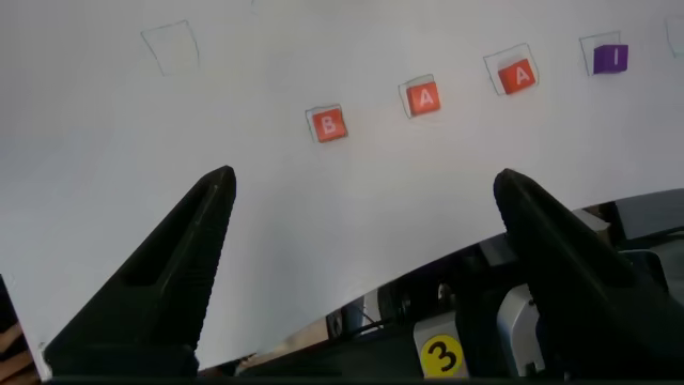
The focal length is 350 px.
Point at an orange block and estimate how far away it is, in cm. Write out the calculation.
Pixel: (516, 75)
Endpoints: (502, 82), (531, 70)
Size in the image = √((531 − 502)² + (82 − 70)²) = 31 px
Physical size ≈ 3.3 cm
Distance = focal length × physical size / size in the image = 350 × 3.3 / 31 = 37.3 cm
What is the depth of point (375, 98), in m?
0.39
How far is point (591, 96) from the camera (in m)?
0.41
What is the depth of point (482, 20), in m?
0.39
